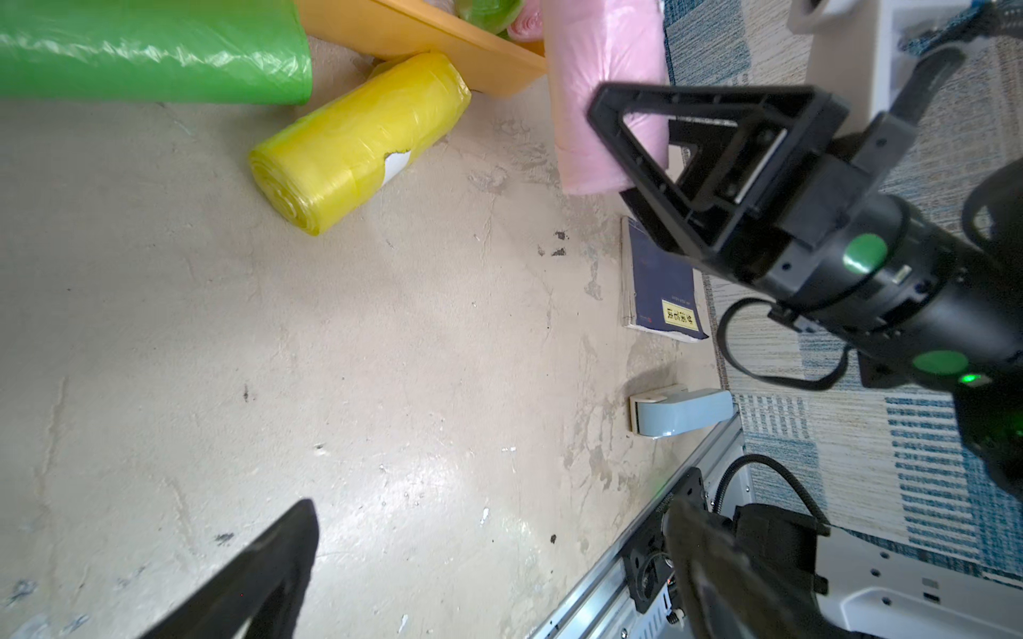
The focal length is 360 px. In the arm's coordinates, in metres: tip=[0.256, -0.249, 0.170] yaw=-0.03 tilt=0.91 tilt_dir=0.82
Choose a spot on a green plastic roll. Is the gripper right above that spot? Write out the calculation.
Green plastic roll: at (80, 49)
Where the gripper would land: (328, 438)
Offset right in the image ≈ -0.108 m
Offset up in the image ≈ 0.145 m
Image right, in the arm's axes = (cos(yaw), sin(yaw)) = (cos(-0.03), sin(-0.03)) = (1.000, -0.030)
Image up, in the arm's axes = (-sin(yaw), cos(yaw)) = (0.030, 1.000)
Move = offset right × image right + offset up × image up = -0.108 × (1.000, -0.030) + 0.145 × (0.030, 1.000) = (-0.104, 0.148) m
Target = tip + move = (0.256, -0.249) + (-0.104, 0.148) = (0.152, -0.101) m
Length of the move = √((-0.104)² + 0.148²) = 0.181 m
Lined up (within 0.02 m)? 0.181 ≥ 0.02, so no
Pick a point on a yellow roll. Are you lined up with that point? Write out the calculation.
Yellow roll: at (321, 167)
Where the gripper would land: (328, 438)
Offset right in the image ≈ -0.026 m
Offset up in the image ≈ 0.128 m
Image right, in the arm's axes = (cos(yaw), sin(yaw)) = (cos(-0.03), sin(-0.03)) = (1.000, -0.030)
Image up, in the arm's axes = (-sin(yaw), cos(yaw)) = (0.030, 1.000)
Move = offset right × image right + offset up × image up = -0.026 × (1.000, -0.030) + 0.128 × (0.030, 1.000) = (-0.022, 0.129) m
Target = tip + move = (0.256, -0.249) + (-0.022, 0.129) = (0.234, -0.120) m
Length of the move = √((-0.022)² + 0.129²) = 0.131 m
Lined up (within 0.02 m)? 0.131 ≥ 0.02, so no
